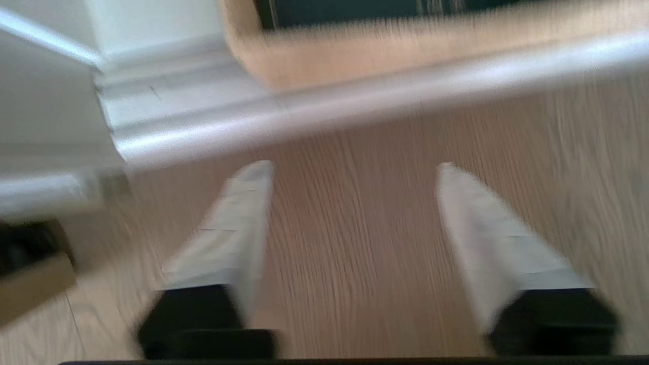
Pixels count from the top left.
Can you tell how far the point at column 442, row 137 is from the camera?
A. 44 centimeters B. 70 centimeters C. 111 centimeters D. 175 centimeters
A
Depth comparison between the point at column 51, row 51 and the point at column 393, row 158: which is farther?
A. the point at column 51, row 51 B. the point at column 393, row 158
B
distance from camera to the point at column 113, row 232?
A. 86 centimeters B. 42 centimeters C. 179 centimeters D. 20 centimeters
B
